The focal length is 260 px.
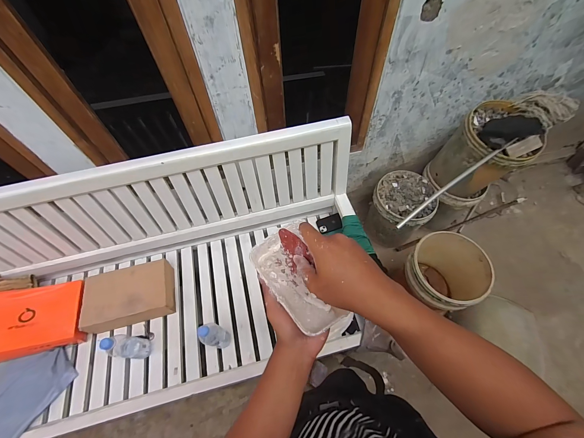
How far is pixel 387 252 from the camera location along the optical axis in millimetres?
1667

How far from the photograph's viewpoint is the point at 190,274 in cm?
118.0

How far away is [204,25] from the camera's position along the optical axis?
0.736 meters

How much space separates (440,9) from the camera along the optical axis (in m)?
0.861

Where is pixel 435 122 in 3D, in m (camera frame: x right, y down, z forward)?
(0.714, -0.479, 1.311)

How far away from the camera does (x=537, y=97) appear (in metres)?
1.112

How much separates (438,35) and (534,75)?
68.3cm

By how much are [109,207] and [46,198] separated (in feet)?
0.595

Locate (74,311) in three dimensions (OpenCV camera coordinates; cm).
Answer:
(-83.6, 35.6, 101.0)

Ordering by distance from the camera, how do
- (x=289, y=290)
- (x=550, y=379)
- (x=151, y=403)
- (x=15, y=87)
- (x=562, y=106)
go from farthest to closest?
(x=550, y=379), (x=562, y=106), (x=151, y=403), (x=15, y=87), (x=289, y=290)

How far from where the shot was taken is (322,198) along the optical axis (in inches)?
47.09

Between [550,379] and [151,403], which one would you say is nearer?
[151,403]

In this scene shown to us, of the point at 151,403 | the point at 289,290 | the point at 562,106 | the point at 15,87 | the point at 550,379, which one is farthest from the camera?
the point at 550,379

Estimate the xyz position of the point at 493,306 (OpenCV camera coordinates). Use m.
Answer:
(1.015, 0.444, 1.327)

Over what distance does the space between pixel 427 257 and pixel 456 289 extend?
0.209 m

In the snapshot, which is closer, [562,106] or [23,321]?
[23,321]

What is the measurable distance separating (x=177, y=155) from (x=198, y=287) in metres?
0.578

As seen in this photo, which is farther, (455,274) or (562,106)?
(455,274)

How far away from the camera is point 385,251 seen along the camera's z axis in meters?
1.672

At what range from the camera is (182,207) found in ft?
3.462

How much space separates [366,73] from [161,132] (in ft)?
3.150

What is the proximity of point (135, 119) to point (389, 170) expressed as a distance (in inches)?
51.85

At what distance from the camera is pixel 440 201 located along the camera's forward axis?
1.400m
